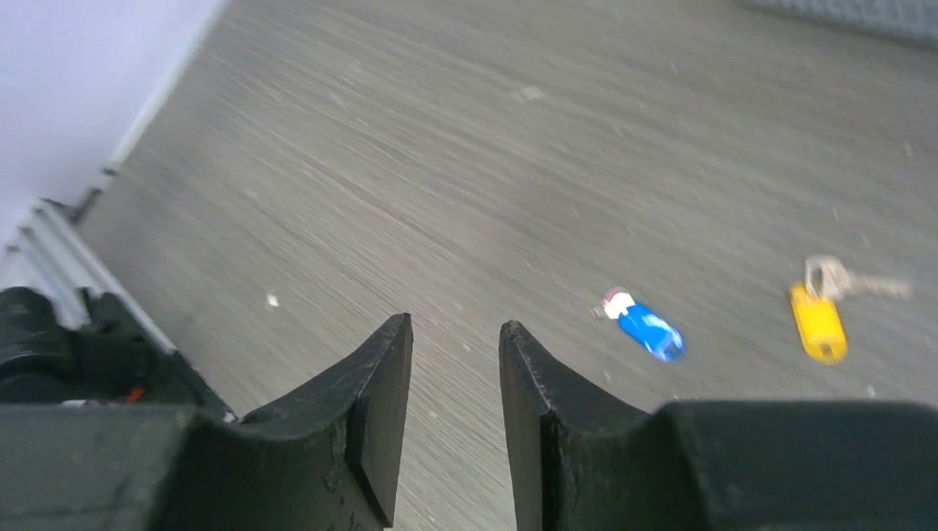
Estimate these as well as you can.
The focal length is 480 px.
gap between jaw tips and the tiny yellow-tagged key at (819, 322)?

about 10.2 inches

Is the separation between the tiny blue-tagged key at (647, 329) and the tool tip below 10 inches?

yes

